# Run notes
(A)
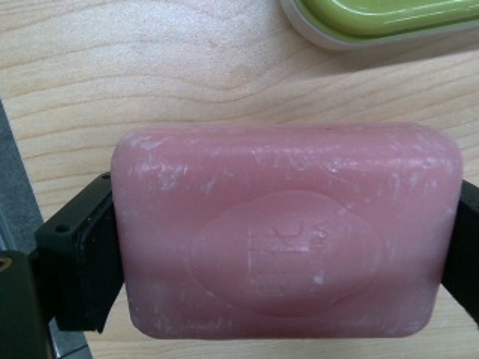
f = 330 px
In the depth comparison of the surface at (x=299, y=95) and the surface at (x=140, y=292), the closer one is the surface at (x=140, y=292).
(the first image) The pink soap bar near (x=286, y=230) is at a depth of 0.072 metres.
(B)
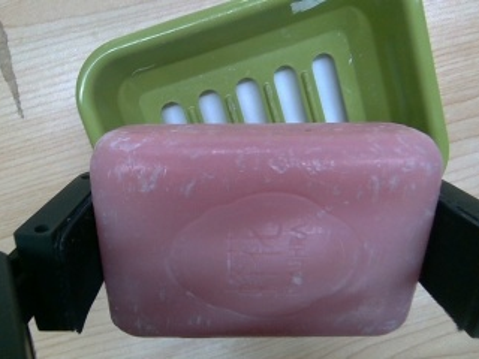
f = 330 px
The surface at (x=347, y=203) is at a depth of 0.071 metres.
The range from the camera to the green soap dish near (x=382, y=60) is 0.138 metres.
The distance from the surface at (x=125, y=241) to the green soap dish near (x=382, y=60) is 0.125 metres.
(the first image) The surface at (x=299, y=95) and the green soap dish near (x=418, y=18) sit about 0.047 metres from each other.
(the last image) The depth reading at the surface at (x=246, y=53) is 0.141 metres.
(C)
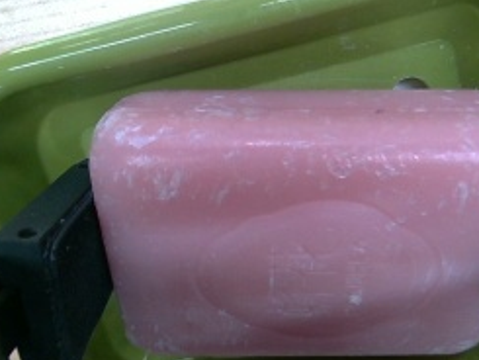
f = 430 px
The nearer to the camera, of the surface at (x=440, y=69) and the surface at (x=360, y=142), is the surface at (x=360, y=142).
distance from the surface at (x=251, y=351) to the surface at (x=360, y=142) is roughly 0.047 metres
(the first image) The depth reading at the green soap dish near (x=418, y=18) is 0.085 metres.
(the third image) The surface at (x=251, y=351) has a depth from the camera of 0.084 metres.
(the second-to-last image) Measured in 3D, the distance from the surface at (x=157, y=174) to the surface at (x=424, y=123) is 0.107 metres.
